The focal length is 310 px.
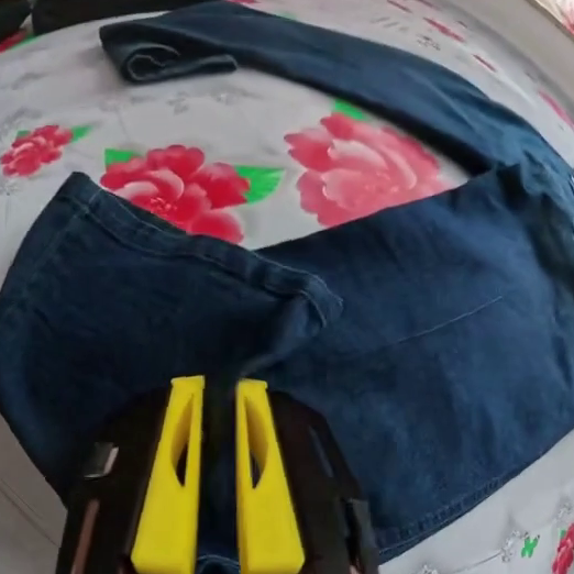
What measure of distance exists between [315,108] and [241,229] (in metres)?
0.210

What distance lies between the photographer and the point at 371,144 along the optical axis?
0.343 metres

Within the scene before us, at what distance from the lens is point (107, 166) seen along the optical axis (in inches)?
10.00

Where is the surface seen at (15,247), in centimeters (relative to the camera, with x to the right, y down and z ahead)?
(-21.8, -5.0, 19.8)

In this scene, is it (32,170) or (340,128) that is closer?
(32,170)

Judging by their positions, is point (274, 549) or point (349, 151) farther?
point (349, 151)

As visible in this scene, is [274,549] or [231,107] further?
[231,107]

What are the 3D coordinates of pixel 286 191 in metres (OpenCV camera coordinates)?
(0.001, -0.085, 0.278)

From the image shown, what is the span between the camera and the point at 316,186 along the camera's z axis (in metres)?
0.289

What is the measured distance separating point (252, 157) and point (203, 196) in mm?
66

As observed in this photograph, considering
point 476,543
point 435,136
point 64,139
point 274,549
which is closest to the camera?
point 274,549

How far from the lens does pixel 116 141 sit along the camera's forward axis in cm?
27.1

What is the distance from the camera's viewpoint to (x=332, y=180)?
298 mm

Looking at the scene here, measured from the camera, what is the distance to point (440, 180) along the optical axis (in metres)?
0.352

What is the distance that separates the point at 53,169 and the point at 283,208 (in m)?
0.222

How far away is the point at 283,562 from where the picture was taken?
0.049 meters

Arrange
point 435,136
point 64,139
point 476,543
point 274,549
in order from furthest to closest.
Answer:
point 435,136
point 64,139
point 476,543
point 274,549

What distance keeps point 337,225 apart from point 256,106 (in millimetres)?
178

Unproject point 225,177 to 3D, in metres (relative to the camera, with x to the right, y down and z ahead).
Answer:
(-0.050, -0.099, 0.271)

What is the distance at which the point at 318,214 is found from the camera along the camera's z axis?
274 mm

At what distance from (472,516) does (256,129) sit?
0.418 m

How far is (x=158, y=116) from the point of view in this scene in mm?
296

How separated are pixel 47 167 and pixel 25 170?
0.026 m
